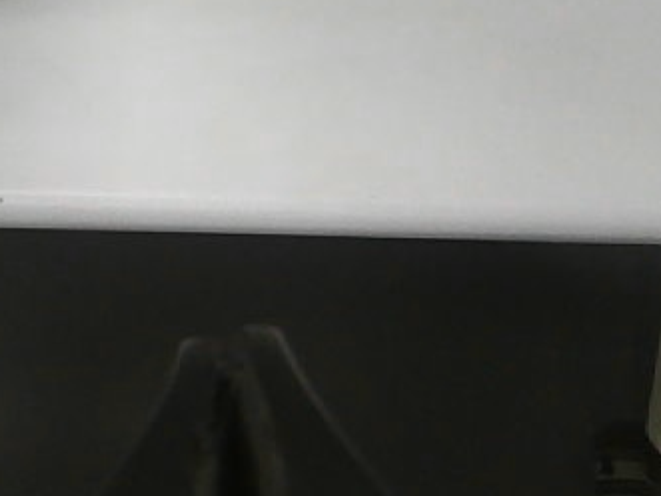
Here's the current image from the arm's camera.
Q: Depth estimate for the spot at column 530, row 219, please.
A) 0.40 m
B) 0.74 m
A: A)
Q: Is the spot at column 470, row 189 less than 0.7 m away from where the picture was taken?
A) No
B) Yes
A: B)
Q: Say the depth of the spot at column 82, row 331.
A) 1.07 m
B) 0.73 m
A: A)
Q: The spot at column 592, row 307 closer than 2 m to the lens?
A) Yes
B) No
A: A)
Q: How far off is the spot at column 82, row 331 from the spot at column 592, row 307?
A) 1.02 m
B) 0.30 m
C) 1.88 m
D) 0.55 m
A: D)
